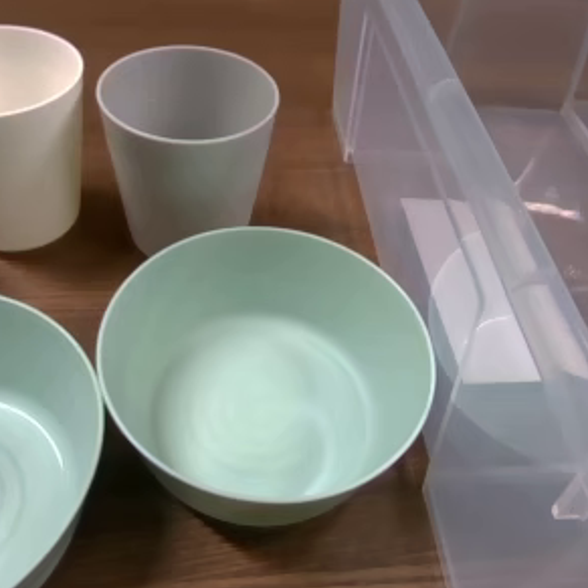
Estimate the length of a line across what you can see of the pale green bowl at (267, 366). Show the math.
Real size ≈ 11.6 cm
Opposite edges: (180, 242), (352, 490)
Size in the image = √((352 - 180)² + (490 - 242)²) = 302 px
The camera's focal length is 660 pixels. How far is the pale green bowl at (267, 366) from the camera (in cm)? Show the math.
Distance = focal length · real size / size in the image = 660 · 11.6 / 302 = 25.4 cm
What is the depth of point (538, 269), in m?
0.15
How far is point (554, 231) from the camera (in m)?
0.37
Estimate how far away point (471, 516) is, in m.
0.21
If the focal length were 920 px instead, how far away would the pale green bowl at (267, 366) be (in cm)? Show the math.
Distance = focal length · real size / size in the image = 920 · 11.6 / 302 = 35.3 cm
